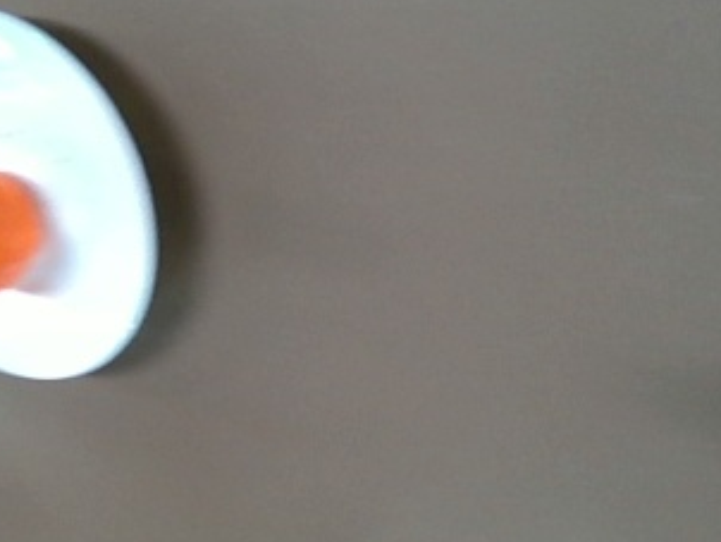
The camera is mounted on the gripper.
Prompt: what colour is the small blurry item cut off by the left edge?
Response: It's bright orange.

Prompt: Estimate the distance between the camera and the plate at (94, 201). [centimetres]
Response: 51.6

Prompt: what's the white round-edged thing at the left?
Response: a plate

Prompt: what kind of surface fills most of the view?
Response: plain grey-brown flat surface

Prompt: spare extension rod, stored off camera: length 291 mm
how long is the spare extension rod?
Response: The spare extension rod is 291 mm long.

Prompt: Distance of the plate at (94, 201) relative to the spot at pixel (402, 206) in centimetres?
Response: 18.3

